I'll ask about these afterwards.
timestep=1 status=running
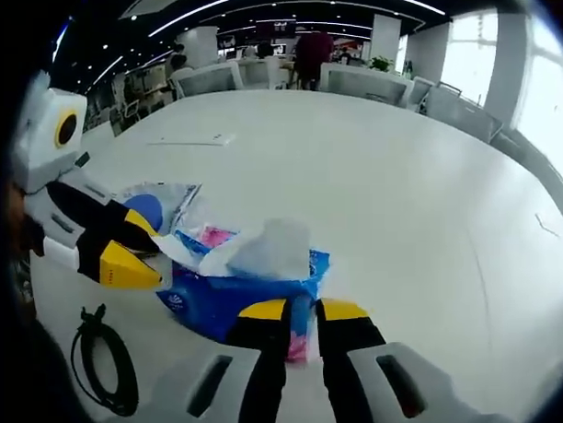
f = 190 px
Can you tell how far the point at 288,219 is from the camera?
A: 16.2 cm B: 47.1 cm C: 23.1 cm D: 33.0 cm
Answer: C
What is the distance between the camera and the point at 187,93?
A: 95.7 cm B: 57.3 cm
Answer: A
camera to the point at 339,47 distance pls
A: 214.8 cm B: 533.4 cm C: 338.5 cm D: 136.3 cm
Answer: C
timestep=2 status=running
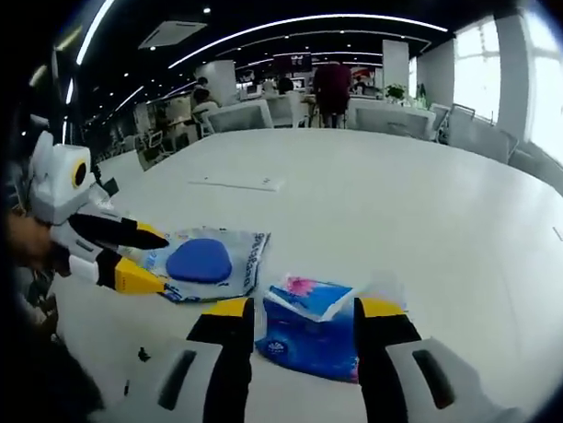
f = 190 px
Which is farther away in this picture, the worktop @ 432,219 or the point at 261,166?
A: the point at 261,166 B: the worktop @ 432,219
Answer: A
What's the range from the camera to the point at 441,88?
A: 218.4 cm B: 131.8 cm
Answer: A
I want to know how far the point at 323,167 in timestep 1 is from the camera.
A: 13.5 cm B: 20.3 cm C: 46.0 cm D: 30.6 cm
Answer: D
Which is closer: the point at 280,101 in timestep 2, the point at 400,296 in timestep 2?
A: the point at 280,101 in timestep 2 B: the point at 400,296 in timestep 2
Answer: B
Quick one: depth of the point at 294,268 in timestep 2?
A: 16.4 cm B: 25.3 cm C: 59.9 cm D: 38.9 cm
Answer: B
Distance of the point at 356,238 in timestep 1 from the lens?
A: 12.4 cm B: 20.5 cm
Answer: B
